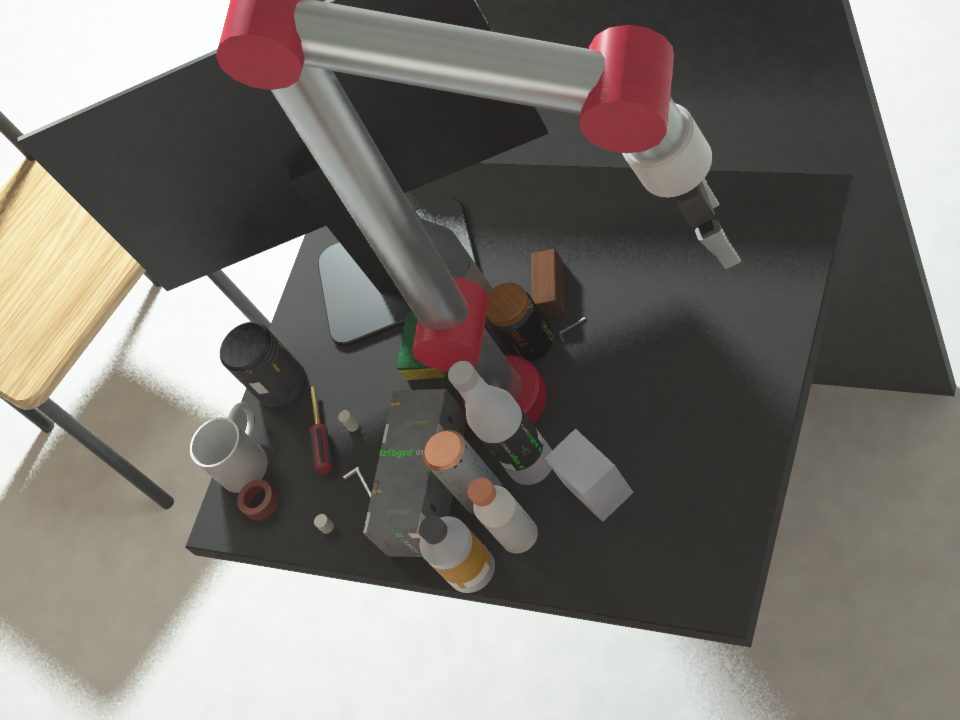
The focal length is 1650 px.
The screwdriver located at (319, 440) has a depth from the camera of 211 cm.
Pixel (533, 538) has a depth from the camera of 195 cm.
Pixel (492, 331) has a depth from the camera of 208 cm.
Pixel (250, 700) has a depth from the camera of 290 cm.
The bottle located at (502, 426) has a depth from the camera of 188 cm.
The can located at (262, 364) has a depth from the camera of 211 cm.
Pixel (291, 251) is more remote from the camera than the jar located at (519, 322) by 137 cm.
Pixel (481, 570) has a depth from the camera of 193 cm.
